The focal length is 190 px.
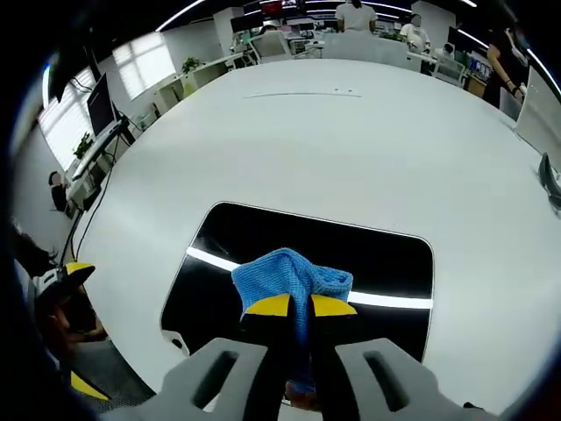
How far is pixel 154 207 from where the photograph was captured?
22.7 centimetres

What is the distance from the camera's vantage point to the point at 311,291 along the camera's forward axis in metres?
0.106

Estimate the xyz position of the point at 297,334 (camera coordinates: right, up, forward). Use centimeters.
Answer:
(0.4, -6.9, 8.9)

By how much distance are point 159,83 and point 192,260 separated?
16.003ft

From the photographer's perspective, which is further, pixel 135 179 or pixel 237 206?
pixel 135 179

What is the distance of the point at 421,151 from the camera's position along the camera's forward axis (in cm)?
21.7

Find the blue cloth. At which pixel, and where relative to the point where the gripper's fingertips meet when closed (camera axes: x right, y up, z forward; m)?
[291,274], offset (-0.011, 0.016, -0.014)

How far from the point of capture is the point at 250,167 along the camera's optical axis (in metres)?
0.238

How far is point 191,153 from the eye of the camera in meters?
0.291

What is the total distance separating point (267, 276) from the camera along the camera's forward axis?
122 millimetres

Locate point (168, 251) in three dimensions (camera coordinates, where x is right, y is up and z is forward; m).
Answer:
(-0.144, -0.045, 0.179)

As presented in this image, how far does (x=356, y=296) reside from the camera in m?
0.125

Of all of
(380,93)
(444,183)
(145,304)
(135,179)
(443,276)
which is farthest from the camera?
(380,93)

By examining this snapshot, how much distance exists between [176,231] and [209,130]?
24.9cm

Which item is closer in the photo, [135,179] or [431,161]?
[431,161]

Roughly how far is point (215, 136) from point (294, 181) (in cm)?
21.4

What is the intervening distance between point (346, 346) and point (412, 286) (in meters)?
0.098

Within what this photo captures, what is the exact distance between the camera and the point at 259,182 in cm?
21.7
